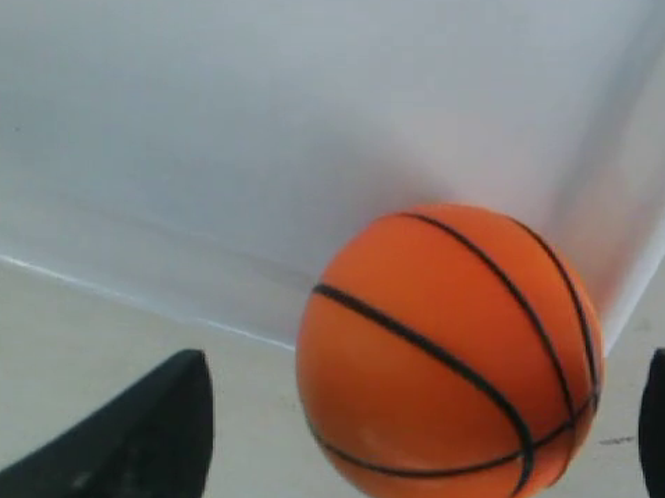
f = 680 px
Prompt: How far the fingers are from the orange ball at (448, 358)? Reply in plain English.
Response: The gap between the jaw tips and the orange ball at (448, 358) is about 0.014 m.

